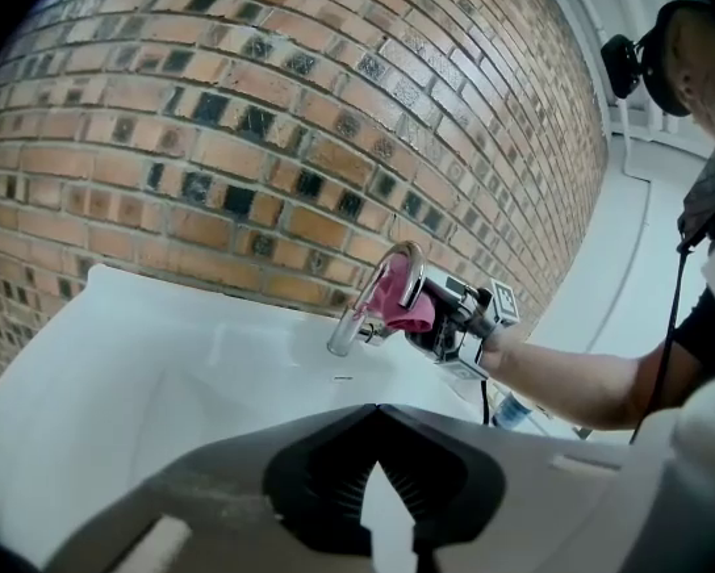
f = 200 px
Input: So how far away from us is pixel [498, 175] in this picture?
Output: 42.0 cm.
Input: The faucet at pixel [347, 329] — depth?
Output: 37.8 cm.
Input: Q: distance between the faucet at pixel [347, 329] and pixel [275, 146]?
Output: 34.3 cm.
Input: Is it pixel [275, 146] or pixel [373, 204] that's closer to the camera?
Output: Pixel [275, 146].
Input: Which object lies further away from the lens, pixel [263, 143] or pixel [308, 306]?
Output: Pixel [308, 306].
